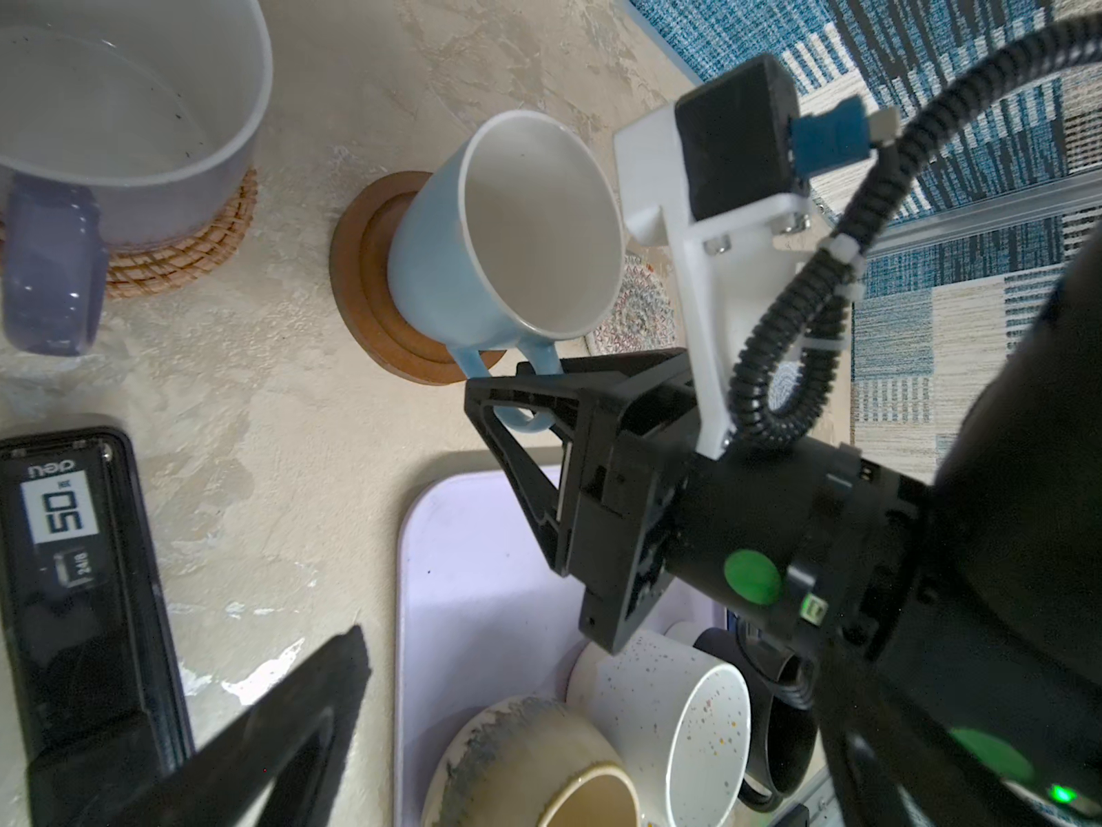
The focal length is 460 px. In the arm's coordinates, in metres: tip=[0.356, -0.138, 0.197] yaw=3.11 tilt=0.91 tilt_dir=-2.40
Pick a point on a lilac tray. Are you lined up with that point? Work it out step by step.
Lilac tray: at (492, 641)
Where the gripper would land if lowered vertically: (329, 546)
Error right in the image ≈ 0.093 m
Error up in the image ≈ -0.063 m
Image right, in the arm's axes = (cos(yaw), sin(yaw)) = (cos(3.11), sin(3.11)) = (-1.000, 0.032)
Image up, in the arm's axes = (-sin(yaw), cos(yaw)) = (-0.032, -1.000)
Move = error right × image right + error up × image up = 0.093 × (-1.000, 0.032) + (-0.063) × (-0.032, -1.000) = (-0.091, 0.066) m
Goal = tip + move = (0.356, -0.138) + (-0.091, 0.066) = (0.265, -0.072) m
Distance to move = √((-0.091)² + 0.066²) = 0.112 m
Lined up (within 0.02 m)? 0.112 ≥ 0.02, so no
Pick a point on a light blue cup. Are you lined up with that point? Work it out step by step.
Light blue cup: at (487, 297)
Where the gripper would land if lowered vertically: (329, 546)
Error right in the image ≈ 0.016 m
Error up in the image ≈ 0.093 m
Image right, in the arm's axes = (cos(yaw), sin(yaw)) = (cos(3.11), sin(3.11)) = (-1.000, 0.032)
Image up, in the arm's axes = (-sin(yaw), cos(yaw)) = (-0.032, -1.000)
Move = error right × image right + error up × image up = 0.016 × (-1.000, 0.032) + 0.093 × (-0.032, -1.000) = (-0.019, -0.092) m
Goal = tip + move = (0.356, -0.138) + (-0.019, -0.092) = (0.337, -0.230) m
Distance to move = √((-0.019)² + (-0.092)²) = 0.094 m
Lined up (within 0.02 m)? 0.094 ≥ 0.02, so no
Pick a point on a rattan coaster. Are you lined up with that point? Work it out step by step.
Rattan coaster: at (142, 271)
Where the gripper would land if lowered vertically: (329, 546)
Error right in the image ≈ -0.074 m
Error up in the image ≈ 0.108 m
Image right, in the arm's axes = (cos(yaw), sin(yaw)) = (cos(3.11), sin(3.11)) = (-1.000, 0.032)
Image up, in the arm's axes = (-sin(yaw), cos(yaw)) = (-0.032, -1.000)
Move = error right × image right + error up × image up = -0.074 × (-1.000, 0.032) + 0.108 × (-0.032, -1.000) = (0.071, -0.110) m
Goal = tip + move = (0.356, -0.138) + (0.071, -0.110) = (0.427, -0.248) m
Distance to move = √(0.071² + (-0.110)²) = 0.131 m
Lined up (within 0.02 m)? 0.131 ≥ 0.02, so no
